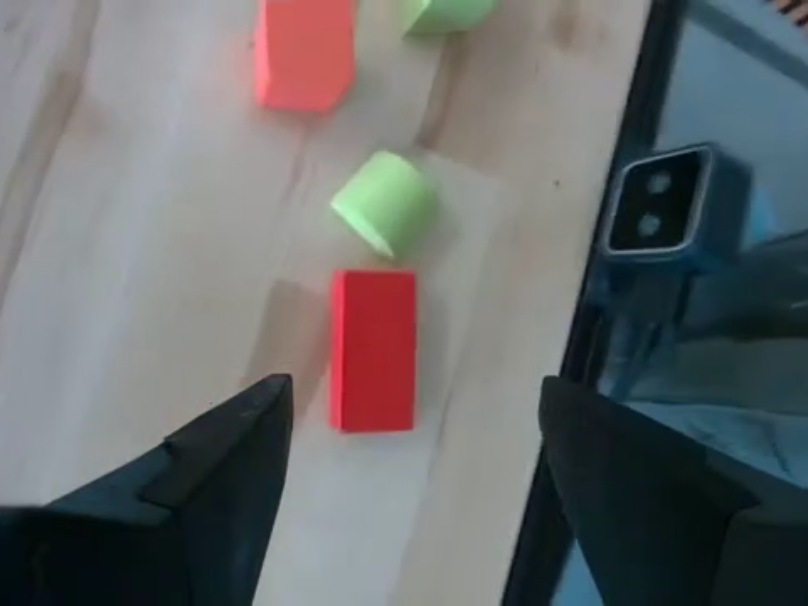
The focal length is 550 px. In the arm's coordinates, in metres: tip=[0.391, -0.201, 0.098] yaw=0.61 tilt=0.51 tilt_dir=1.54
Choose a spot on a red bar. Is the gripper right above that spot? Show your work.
Red bar: pixel (374, 350)
Spot straight below the gripper: (318, 371)
Gap right in the picture: about 0.016 m
Gap up in the picture: about 0.009 m
Picture right, in the arm's axes = (cos(yaw), sin(yaw)) = (cos(0.61), sin(0.61)) = (0.820, 0.573)
Picture up, in the arm's axes = (-sin(yaw), cos(yaw)) = (-0.573, 0.820)
Move = gap right * picture right + gap up * picture up = 0.016 * (0.820, 0.573) + 0.009 * (-0.573, 0.820) = (0.008, 0.017) m
New position = tip + move = (0.391, -0.201) + (0.008, 0.017) = (0.399, -0.184) m
Distance to move = sqrt(0.008^2 + 0.017^2) = 0.019 m
Lined up (within 0.02 m)? 0.019 < 0.02, so yes
